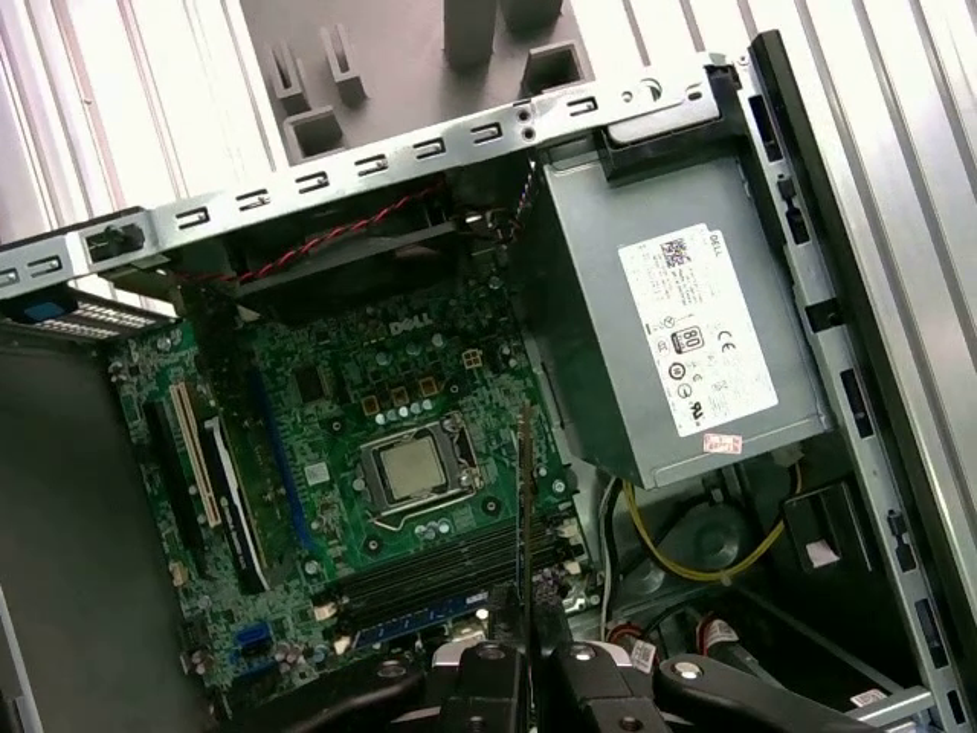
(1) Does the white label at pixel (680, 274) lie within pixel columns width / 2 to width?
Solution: yes
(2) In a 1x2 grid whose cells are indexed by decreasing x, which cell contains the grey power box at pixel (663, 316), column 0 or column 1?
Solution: column 0
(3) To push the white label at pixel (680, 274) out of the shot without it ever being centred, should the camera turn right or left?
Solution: left
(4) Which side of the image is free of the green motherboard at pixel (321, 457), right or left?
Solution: right
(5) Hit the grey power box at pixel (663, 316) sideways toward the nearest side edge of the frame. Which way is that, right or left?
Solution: right
